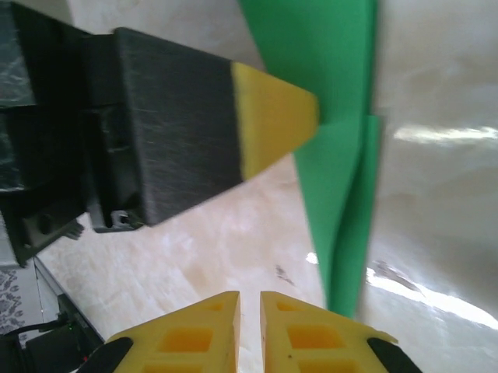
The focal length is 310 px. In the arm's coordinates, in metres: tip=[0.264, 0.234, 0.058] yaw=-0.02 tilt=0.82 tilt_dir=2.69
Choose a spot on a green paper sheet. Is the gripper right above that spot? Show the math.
Green paper sheet: pixel (315, 43)
Going straight down, the gripper lands at: (332, 261)
Error right in the picture: about -0.009 m
Error up in the picture: about 0.088 m
Picture right, in the arm's axes = (cos(yaw), sin(yaw)) = (cos(-0.02), sin(-0.02)) = (1.000, -0.020)
Picture up, in the arm's axes = (-sin(yaw), cos(yaw)) = (0.020, 1.000)
Move = error right * picture right + error up * picture up = -0.009 * (1.000, -0.020) + 0.088 * (0.020, 1.000) = (-0.007, 0.088) m
Target = tip + move = (0.264, 0.234) + (-0.007, 0.088) = (0.257, 0.322) m
Distance to move = sqrt((-0.007)^2 + 0.088^2) = 0.088 m
Lined up (within 0.02 m)? 0.088 >= 0.02, so no
